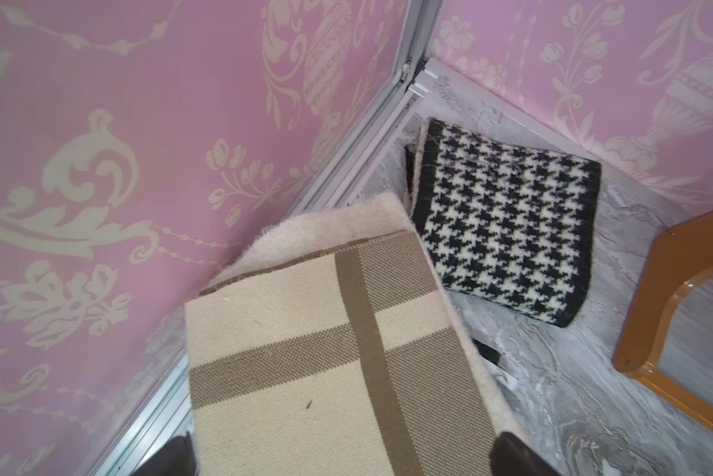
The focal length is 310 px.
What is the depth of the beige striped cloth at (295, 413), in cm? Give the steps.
Actual span ≈ 23.0 cm
Endpoints: (195, 428), (478, 388)
Span in the image = sqrt((478 - 195)^2 + (428 - 388)^2) = 286 px
Distance from the camera = focal length * actual span / span in the image = 310 * 23.0 / 286 = 24.9 cm
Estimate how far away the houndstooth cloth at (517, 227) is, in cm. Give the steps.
Actual span ≈ 20.1 cm
Endpoints: (412, 200), (591, 247)
Span in the image = sqrt((591 - 412)^2 + (247 - 200)^2) = 185 px
Distance from the camera = focal length * actual span / span in the image = 310 * 20.1 / 185 = 33.7 cm
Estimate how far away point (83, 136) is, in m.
0.14
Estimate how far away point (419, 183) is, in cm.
32.5
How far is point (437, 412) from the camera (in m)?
0.26
